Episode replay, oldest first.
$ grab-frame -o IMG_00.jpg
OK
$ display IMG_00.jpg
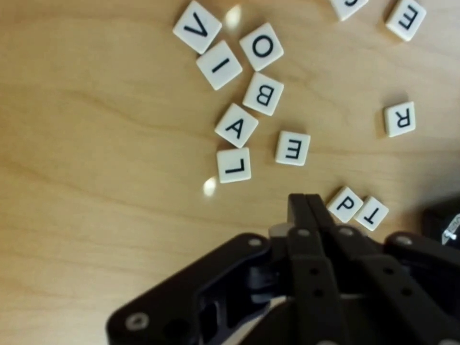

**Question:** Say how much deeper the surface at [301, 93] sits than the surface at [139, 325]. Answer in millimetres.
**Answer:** Looks like 118 millimetres.

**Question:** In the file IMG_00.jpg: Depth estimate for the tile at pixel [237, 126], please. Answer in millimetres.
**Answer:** The camera is 196 millimetres from the tile at pixel [237, 126].

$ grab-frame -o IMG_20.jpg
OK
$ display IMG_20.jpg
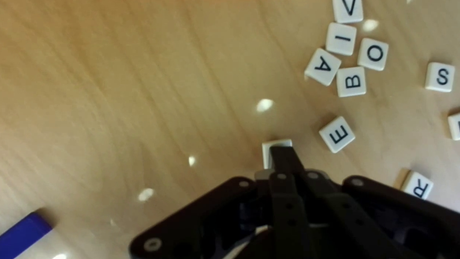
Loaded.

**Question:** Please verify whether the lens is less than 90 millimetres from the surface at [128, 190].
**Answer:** no

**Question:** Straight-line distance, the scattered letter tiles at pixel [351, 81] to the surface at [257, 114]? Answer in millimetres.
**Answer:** Close to 67 millimetres.

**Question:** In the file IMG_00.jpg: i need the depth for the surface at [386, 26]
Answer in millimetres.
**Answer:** Estimated at 200 millimetres.

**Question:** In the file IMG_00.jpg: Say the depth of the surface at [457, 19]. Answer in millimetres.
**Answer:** 208 millimetres.

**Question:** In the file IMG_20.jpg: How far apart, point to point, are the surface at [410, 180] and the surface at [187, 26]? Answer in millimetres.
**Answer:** roughly 184 millimetres

